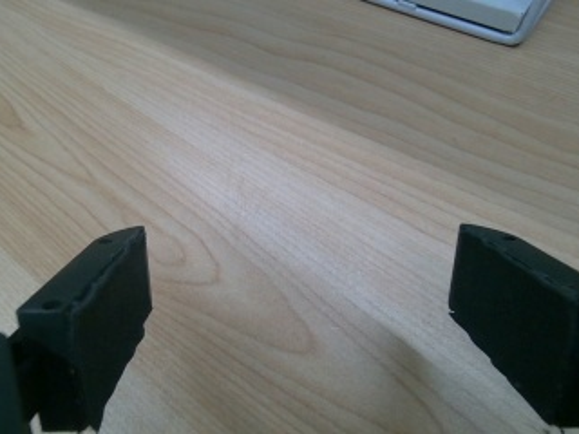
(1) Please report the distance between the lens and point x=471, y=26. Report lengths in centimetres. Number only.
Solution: 20.4
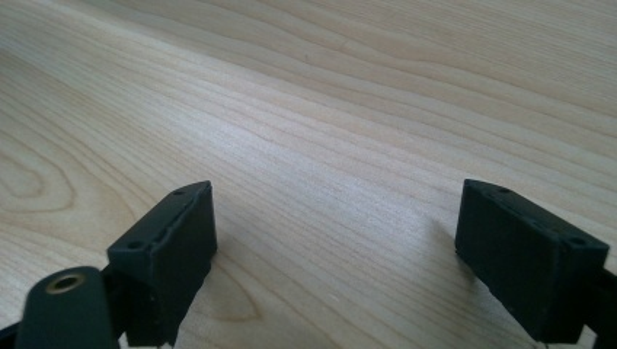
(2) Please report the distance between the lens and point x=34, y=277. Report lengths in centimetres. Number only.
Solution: 10.0
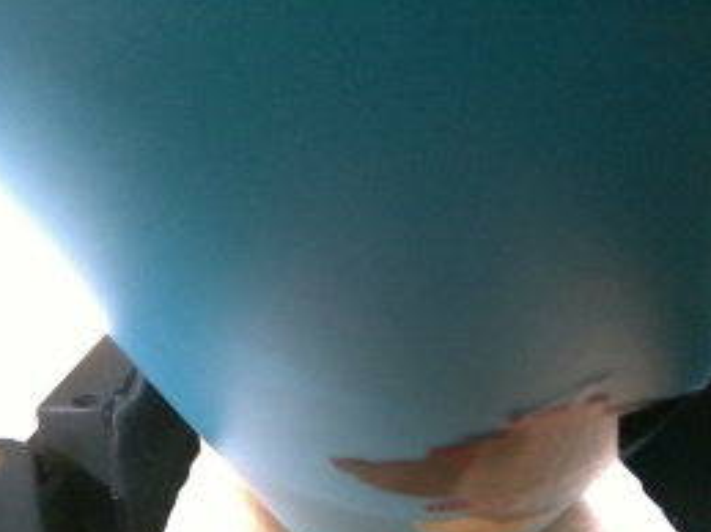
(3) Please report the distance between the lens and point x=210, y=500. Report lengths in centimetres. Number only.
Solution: 11.7
